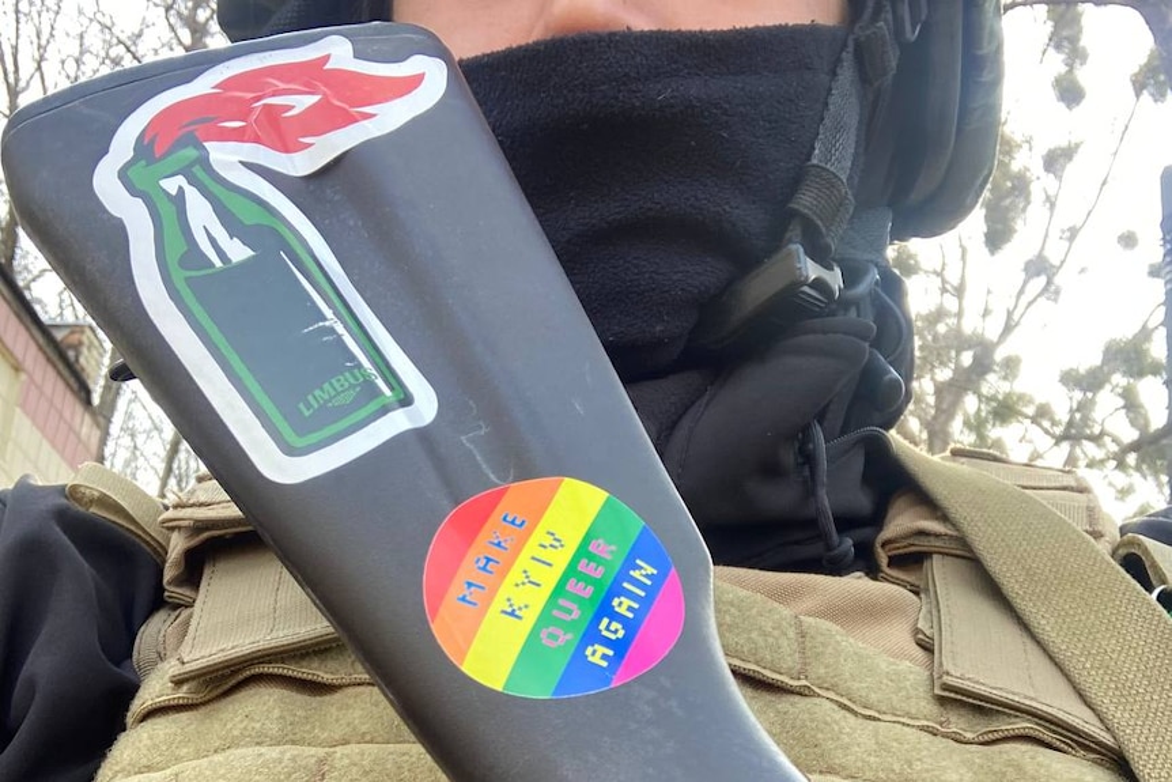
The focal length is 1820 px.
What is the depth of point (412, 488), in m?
0.476
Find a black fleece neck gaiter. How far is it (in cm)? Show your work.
Location: (677, 238)
Edges: (616, 34), (804, 565)
Apparent size = √((804 - 616)² + (565 - 34)²) = 563 px
True size ≈ 19.2 cm
Distance from the camera = focal length · true size / apparent size = 1820 · 19.2 / 563 = 62.1 cm
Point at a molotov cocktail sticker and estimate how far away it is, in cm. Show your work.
Location: (269, 248)
Edges: (237, 60), (306, 476)
Apparent size = √((306 - 237)² + (476 - 60)²) = 422 px
True size ≈ 11.4 cm
Distance from the camera = focal length · true size / apparent size = 1820 · 11.4 / 422 = 49.2 cm
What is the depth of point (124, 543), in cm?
60.8
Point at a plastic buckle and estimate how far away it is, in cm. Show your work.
Location: (768, 301)
Edges: (691, 343), (836, 265)
Apparent size = √((836 - 691)² + (343 - 265)²) = 165 px
True size ≈ 5.7 cm
Distance from the camera = focal length · true size / apparent size = 1820 · 5.7 / 165 = 62.9 cm
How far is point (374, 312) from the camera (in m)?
0.498
